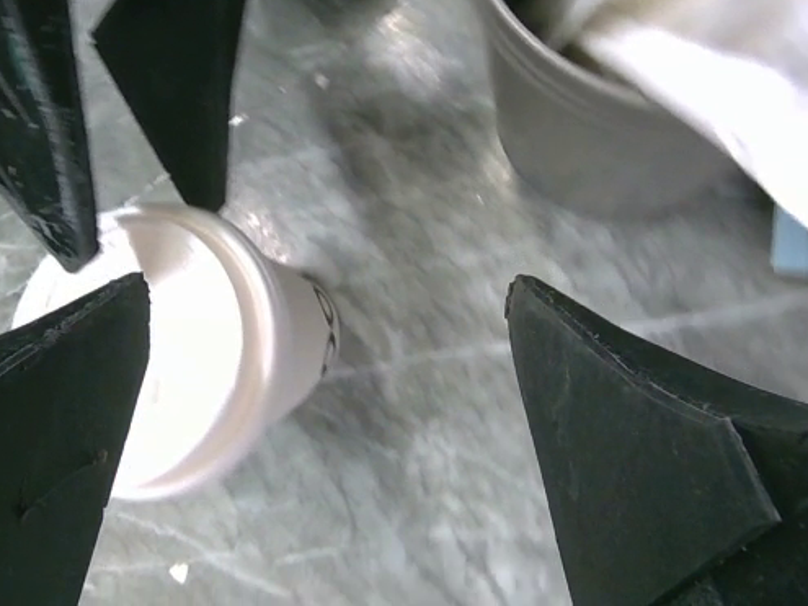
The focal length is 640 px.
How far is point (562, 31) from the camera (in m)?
0.16
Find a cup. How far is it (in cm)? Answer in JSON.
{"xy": [244, 329], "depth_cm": 17.7}
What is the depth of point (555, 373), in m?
0.12
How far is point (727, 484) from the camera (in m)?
0.06
